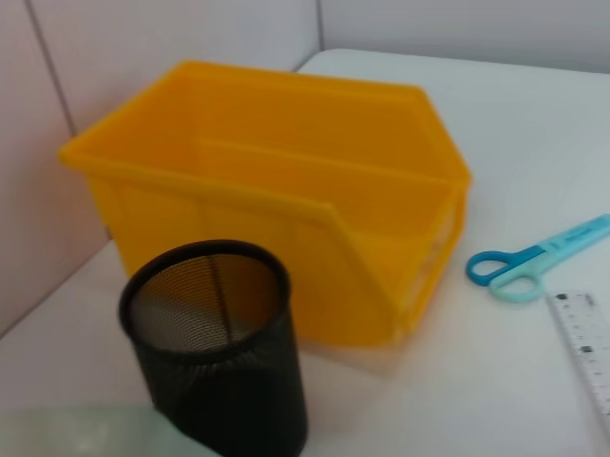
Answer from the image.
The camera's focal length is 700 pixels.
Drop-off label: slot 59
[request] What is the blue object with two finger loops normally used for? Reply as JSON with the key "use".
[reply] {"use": "cutting paper and similar materials"}
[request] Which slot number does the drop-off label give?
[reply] The drop-off label gives slot 59.
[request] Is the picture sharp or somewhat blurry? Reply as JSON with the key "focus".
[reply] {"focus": "somewhat blurry"}
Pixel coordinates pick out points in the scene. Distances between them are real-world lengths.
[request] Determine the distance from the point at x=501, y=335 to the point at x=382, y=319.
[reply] roughly 8.7 cm
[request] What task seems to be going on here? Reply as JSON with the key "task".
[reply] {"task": "sorting or tidying desk supplies"}
